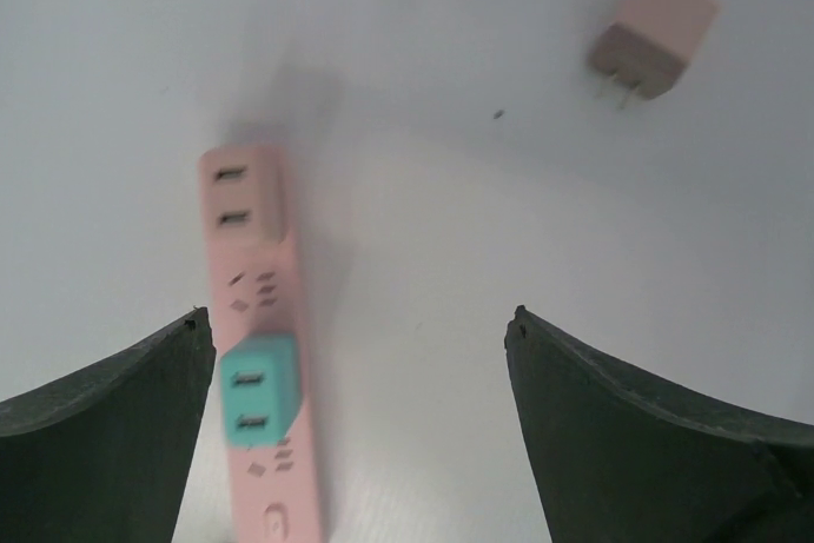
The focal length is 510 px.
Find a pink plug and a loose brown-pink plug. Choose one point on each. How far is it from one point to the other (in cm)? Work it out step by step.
Pink plug: at (240, 193), depth ~ 20.8 cm
Loose brown-pink plug: at (653, 31), depth ~ 23.7 cm
Gap across the image ~ 20.3 cm
Depth gap = 23.7 - 20.8 = 2.9 cm
Distance = sqrt(gap across the image**2 + depth gap**2) = sqrt(20.3**2 + 2.9**2) = 20.5 cm
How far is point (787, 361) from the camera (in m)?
0.267
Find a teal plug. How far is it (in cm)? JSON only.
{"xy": [256, 392], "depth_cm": 20.9}
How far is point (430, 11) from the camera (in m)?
0.270
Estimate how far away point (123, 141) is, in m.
0.282
